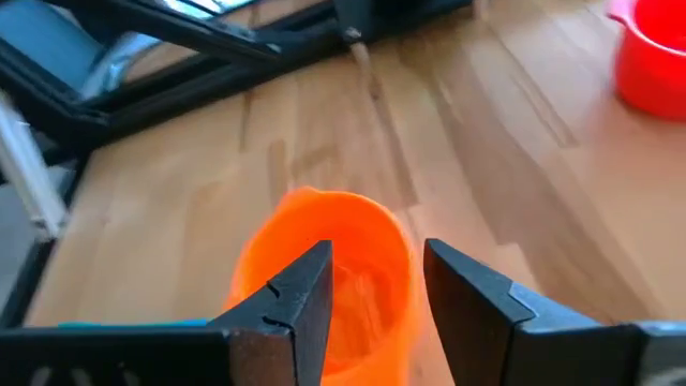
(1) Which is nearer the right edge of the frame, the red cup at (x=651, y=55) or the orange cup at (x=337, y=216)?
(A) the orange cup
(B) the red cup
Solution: B
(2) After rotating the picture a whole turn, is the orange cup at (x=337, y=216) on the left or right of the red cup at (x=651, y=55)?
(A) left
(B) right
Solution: A
